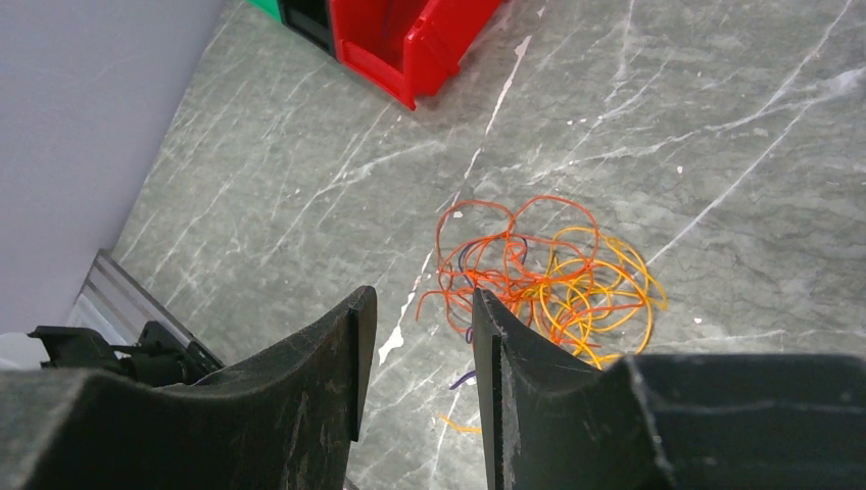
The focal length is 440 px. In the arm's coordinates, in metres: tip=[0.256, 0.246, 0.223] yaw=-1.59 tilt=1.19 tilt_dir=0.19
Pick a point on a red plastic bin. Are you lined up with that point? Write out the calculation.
Red plastic bin: pixel (422, 36)
Where the gripper would land if lowered vertically: (564, 335)
Error right in the picture ≈ -0.084 m
Error up in the picture ≈ 0.244 m
Picture right, in the arm's axes = (cos(yaw), sin(yaw)) = (cos(-1.59), sin(-1.59)) = (-0.019, -1.000)
Picture up, in the arm's axes = (-sin(yaw), cos(yaw)) = (1.000, -0.019)
Move = error right · picture right + error up · picture up = -0.084 · (-0.019, -1.000) + 0.244 · (1.000, -0.019) = (0.246, 0.079) m
Target = tip + move = (0.256, 0.246) + (0.246, 0.079) = (0.502, 0.325) m
Distance to move = √(0.246² + 0.079²) = 0.258 m
Lined up (within 0.02 m)? 0.258 ≥ 0.02, so no
